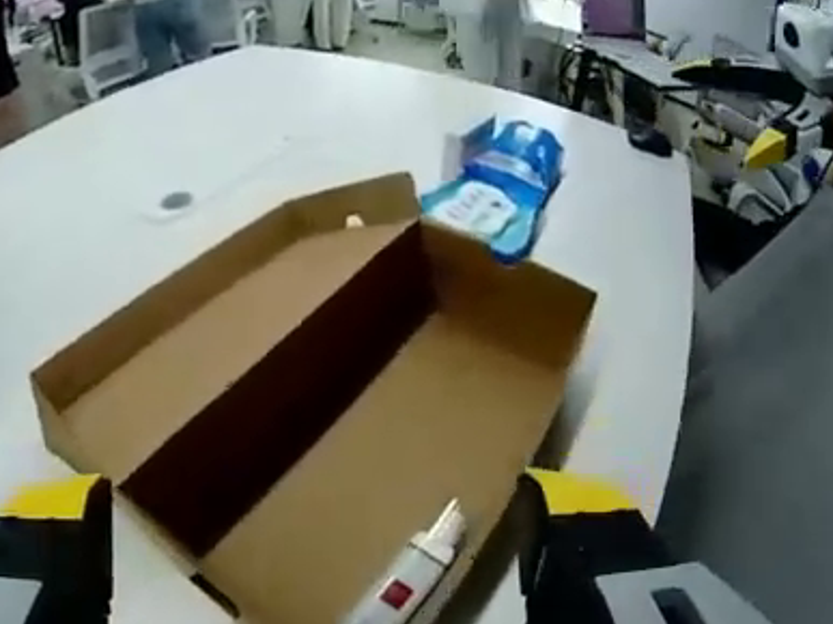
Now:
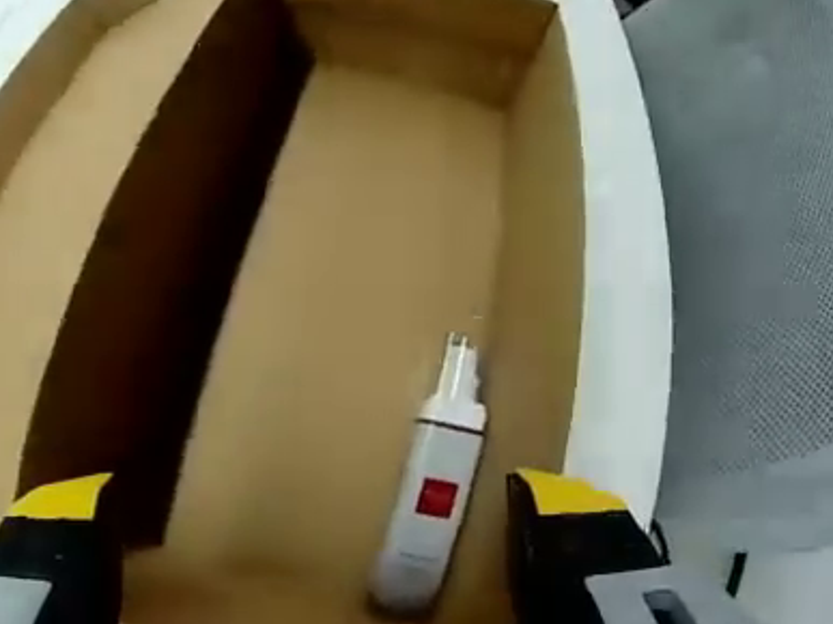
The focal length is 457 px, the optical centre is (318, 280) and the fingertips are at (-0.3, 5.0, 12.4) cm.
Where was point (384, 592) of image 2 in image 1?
out of view
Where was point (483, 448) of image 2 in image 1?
[442, 576]
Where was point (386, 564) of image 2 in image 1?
out of view
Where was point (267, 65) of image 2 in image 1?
[402, 299]
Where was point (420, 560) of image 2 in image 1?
out of view
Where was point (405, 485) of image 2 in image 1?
[381, 579]
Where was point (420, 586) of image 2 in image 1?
out of view
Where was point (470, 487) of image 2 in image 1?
[424, 596]
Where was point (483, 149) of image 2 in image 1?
[523, 394]
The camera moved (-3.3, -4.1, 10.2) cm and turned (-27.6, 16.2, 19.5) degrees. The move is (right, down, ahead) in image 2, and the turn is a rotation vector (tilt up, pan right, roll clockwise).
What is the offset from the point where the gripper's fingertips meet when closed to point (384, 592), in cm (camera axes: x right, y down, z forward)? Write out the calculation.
Same point in image 1: out of view, so can't triangulate
Depth by eye ~ 15.0 cm
Right of the camera ~ 2.6 cm
Down from the camera ~ 12.5 cm
From the fingertips = (right, down, depth) - fingertips = (2.6, 12.5, 15.0) - (-0.3, 5.0, 12.4) = (2.9, 7.5, 2.6) cm
If I closed now, would that point be between the fingertips? no
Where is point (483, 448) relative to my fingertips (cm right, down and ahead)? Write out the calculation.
Same point in image 1: (442, 576)
Lens distortion: too large to triangulate
Depth by eye ~ 16.9 cm
Right of the camera ~ 6.7 cm
Down from the camera ~ 6.9 cm
From the fingertips = (right, down, depth) - fingertips = (6.7, 6.9, 16.9) - (-0.3, 5.0, 12.4) = (7.0, 1.9, 4.5) cm
If I closed now, would that point be between the fingertips? no
